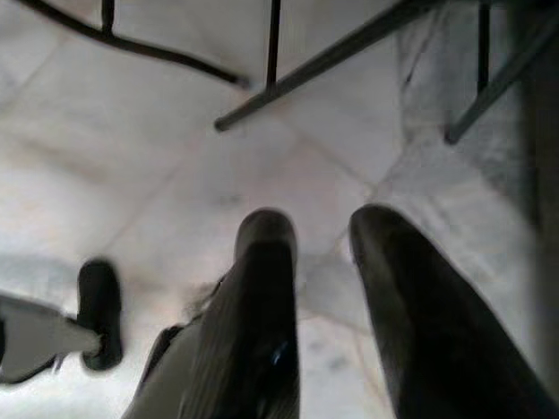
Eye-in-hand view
[request] Can you tell how far the spot at pixel <407, 81> is from the camera, in centimetres? Digits only.
[reply] 68.2
[request] Could you estimate how far the spot at pixel <27, 125> is from the camera, in centimetres? Digits only.
[reply] 67.0
[request] how about the spot at pixel <105, 299>, is it farther than 120 cm from the camera
[reply] Nope
[request] How much distance separates the camera from the spot at pixel <345, 367>, in centimetres? Digits only.
[reply] 65.4
[request] How far is the spot at pixel <98, 83> from where the picture was taken, in centimetres? Digits only.
[reply] 67.2
[request] What depth does the camera see the spot at pixel <511, 108> at, in centimetres? Digits only.
[reply] 68.0
[request] From where this photo was taken, how far away is the spot at pixel <323, 247>, in centimetres? Digits only.
[reply] 66.4
